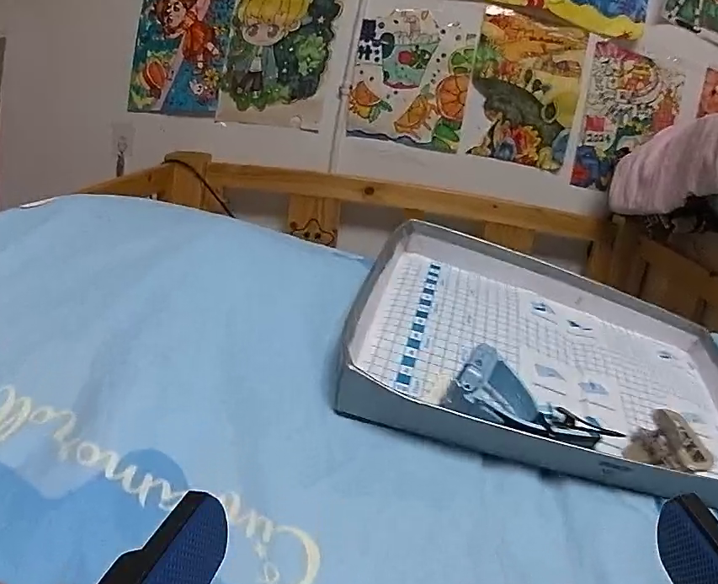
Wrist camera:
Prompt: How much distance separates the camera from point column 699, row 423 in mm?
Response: 372

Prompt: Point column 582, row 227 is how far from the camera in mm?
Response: 1142

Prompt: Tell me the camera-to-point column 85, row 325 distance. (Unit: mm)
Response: 282

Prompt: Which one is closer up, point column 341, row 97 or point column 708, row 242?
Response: point column 708, row 242

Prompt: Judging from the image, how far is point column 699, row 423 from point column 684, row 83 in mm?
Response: 1064

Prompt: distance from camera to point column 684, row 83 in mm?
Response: 1041

